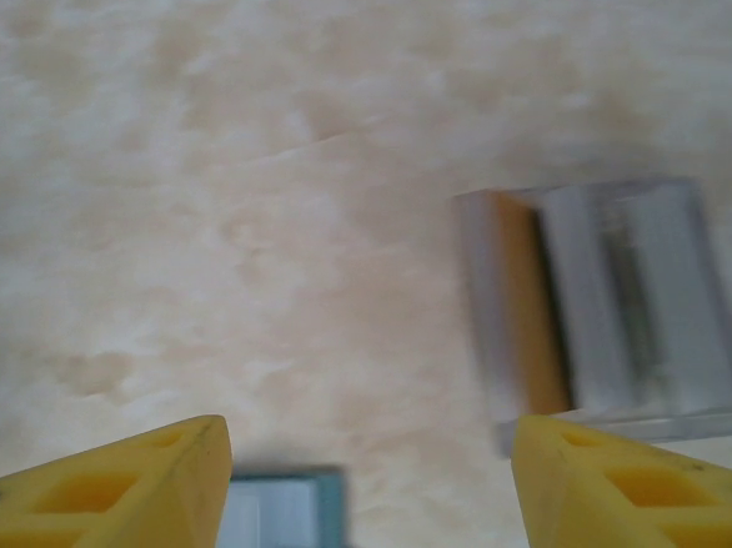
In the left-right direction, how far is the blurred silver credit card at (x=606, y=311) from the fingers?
8.7 cm right
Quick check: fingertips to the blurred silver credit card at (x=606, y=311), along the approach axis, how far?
8.3 cm
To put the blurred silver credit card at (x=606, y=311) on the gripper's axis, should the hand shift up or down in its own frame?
down
